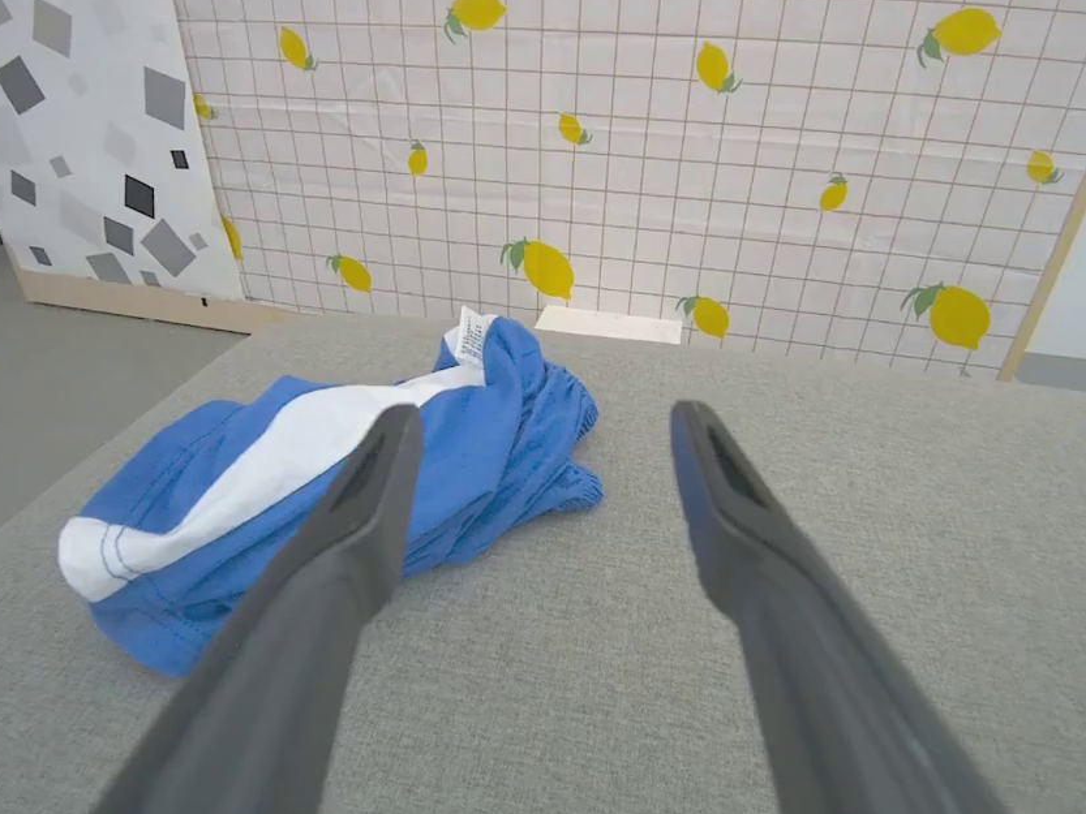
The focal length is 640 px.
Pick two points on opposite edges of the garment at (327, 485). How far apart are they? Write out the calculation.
True span ≈ 23.1 cm
Edge pixels: (73, 587), (582, 384)
Span in pixels = sqrt((582 - 73)^2 + (587 - 384)^2) = 548 px
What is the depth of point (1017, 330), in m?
0.85
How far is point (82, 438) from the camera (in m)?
0.97
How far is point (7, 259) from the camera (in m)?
1.61
